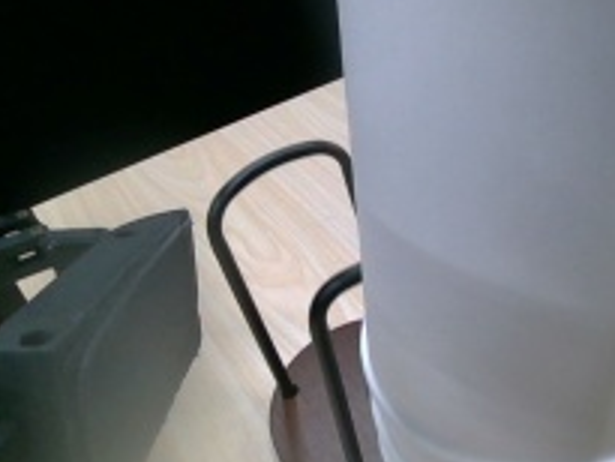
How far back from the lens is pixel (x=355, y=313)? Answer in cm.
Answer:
It's roughly 37.8 cm from the lens.
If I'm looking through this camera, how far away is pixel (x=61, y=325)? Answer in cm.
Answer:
The camera is 6.4 cm from pixel (x=61, y=325).
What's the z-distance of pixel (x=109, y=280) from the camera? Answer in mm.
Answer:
Approximately 72 mm.
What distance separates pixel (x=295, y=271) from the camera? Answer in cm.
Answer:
Depth: 41.8 cm.
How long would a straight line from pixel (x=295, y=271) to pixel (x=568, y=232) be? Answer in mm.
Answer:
About 322 mm apart.
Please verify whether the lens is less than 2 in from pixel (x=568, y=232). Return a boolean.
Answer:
false
